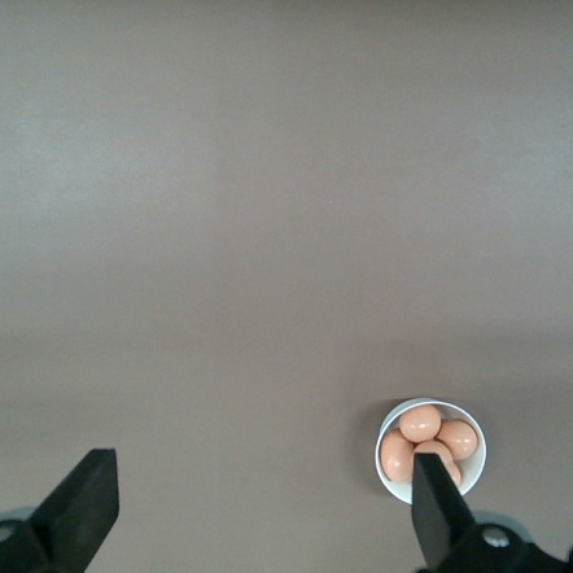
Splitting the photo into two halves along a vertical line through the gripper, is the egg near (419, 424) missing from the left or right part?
left
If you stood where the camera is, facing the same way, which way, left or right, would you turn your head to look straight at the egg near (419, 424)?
right
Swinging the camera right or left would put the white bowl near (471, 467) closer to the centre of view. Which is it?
right
